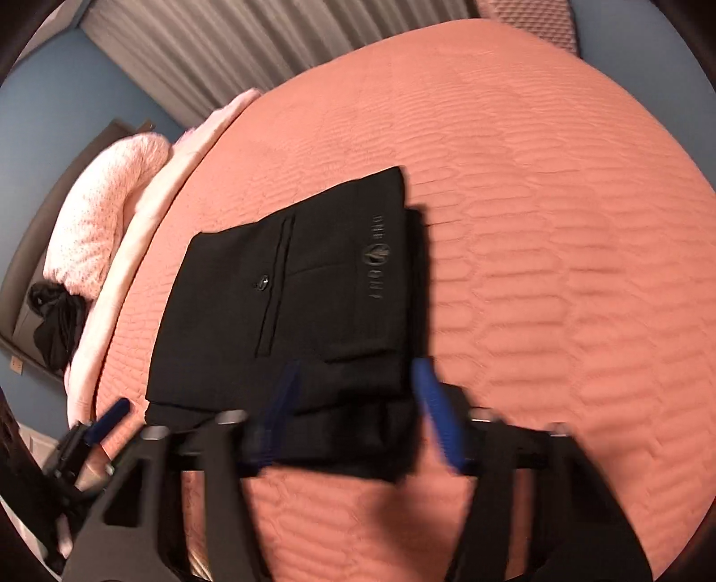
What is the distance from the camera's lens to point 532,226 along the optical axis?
192 mm

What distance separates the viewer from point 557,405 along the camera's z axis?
0.436 feet

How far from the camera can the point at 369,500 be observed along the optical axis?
0.510ft

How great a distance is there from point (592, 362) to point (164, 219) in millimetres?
921

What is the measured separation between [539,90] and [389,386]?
0.455m

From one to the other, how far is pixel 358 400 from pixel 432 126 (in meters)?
0.329

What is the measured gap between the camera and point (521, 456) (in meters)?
0.064

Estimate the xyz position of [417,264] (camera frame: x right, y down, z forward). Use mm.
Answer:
(43, -27, 217)

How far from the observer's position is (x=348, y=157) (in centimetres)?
33.8

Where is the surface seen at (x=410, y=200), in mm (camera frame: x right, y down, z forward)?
(47, -96, 259)

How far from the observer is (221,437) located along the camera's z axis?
0.070 m

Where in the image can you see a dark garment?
(58, 323)

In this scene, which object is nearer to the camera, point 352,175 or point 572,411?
point 572,411

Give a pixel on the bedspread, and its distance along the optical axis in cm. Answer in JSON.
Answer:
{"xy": [560, 224], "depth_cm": 18.1}

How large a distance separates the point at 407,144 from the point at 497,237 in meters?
0.181

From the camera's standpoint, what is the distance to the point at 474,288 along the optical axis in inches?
7.57

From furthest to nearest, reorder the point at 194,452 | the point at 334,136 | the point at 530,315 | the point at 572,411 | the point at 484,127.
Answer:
1. the point at 334,136
2. the point at 484,127
3. the point at 530,315
4. the point at 572,411
5. the point at 194,452

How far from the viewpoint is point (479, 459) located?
0.063 m

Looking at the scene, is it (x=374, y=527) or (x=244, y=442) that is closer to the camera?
(x=244, y=442)
